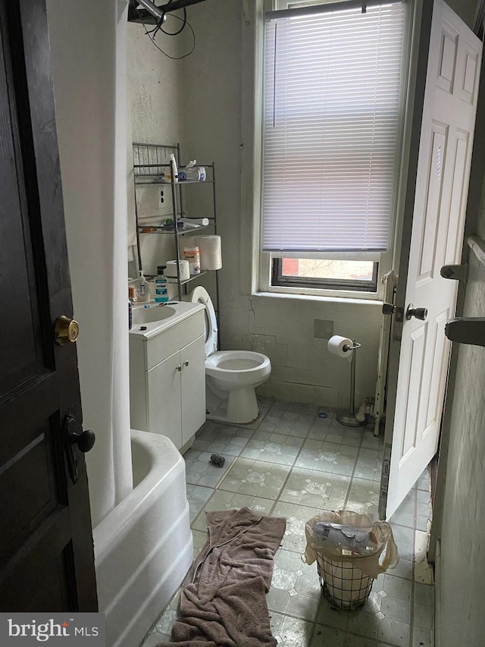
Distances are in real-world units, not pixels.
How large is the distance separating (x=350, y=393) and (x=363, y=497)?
0.98 meters

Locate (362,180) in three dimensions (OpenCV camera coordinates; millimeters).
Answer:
(741, -879, 3062)

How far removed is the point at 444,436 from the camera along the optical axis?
76.5 inches

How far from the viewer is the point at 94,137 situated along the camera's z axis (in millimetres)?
1287

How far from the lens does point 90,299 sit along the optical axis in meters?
1.34

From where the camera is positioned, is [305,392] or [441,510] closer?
[441,510]

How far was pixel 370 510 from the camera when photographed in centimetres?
232

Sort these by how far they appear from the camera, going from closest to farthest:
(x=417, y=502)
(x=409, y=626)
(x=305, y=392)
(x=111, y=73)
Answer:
(x=111, y=73), (x=409, y=626), (x=417, y=502), (x=305, y=392)

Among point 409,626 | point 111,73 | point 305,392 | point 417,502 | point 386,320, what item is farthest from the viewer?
point 305,392

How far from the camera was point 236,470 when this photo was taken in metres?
2.66

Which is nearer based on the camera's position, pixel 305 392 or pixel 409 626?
pixel 409 626

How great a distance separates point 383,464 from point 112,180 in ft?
4.94

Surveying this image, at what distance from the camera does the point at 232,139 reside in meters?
3.25

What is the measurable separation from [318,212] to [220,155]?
0.76m

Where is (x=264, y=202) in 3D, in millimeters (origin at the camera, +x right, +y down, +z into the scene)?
(144, -806, 3320)

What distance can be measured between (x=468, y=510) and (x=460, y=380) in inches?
26.1

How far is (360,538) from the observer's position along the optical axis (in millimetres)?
1739

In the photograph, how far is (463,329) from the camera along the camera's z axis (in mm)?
839

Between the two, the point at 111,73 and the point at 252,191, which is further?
the point at 252,191

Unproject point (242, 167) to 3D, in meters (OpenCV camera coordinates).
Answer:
(0.00, -1.02, 3.25)

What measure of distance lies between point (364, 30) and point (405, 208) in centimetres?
169

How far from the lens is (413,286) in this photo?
191cm

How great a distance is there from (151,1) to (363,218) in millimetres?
1655
